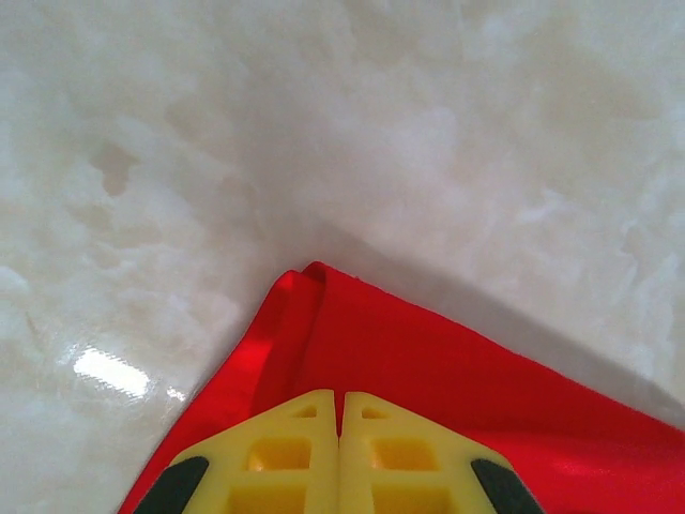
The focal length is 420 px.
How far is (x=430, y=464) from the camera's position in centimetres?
6.8

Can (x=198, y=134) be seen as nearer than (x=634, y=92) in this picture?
Yes

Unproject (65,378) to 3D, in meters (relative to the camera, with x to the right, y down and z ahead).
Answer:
(-0.083, 0.036, 0.129)

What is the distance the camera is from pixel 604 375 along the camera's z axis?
16.9 centimetres

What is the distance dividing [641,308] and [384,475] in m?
0.155

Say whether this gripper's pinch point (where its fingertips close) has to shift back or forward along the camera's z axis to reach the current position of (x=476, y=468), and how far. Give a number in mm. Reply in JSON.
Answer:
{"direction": "back", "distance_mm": 32}

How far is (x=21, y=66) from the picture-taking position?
0.108m

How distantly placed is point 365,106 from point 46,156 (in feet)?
0.298

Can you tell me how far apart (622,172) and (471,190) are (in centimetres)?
5.9

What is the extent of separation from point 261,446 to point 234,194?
77mm

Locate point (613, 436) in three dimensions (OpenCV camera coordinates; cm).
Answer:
(10.6, 6.7, 15.8)

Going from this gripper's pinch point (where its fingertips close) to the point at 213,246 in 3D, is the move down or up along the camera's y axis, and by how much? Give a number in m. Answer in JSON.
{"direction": "up", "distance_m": 0.038}

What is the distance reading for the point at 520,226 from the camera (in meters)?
0.146

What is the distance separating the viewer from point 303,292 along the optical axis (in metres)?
0.130

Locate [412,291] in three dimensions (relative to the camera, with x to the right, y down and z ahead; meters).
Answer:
(0.026, 0.011, 0.144)

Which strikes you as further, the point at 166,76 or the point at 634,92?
the point at 634,92

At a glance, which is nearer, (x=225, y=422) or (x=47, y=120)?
(x=47, y=120)

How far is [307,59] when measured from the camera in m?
0.121

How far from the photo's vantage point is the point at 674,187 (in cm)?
15.4

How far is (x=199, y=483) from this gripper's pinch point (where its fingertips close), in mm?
41

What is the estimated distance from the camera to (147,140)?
0.386 ft

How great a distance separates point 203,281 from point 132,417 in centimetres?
5.2

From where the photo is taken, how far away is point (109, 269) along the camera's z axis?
12.4 cm

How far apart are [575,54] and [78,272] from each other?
0.555ft

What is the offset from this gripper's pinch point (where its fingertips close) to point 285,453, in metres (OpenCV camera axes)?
(-0.010, -0.001, -0.021)
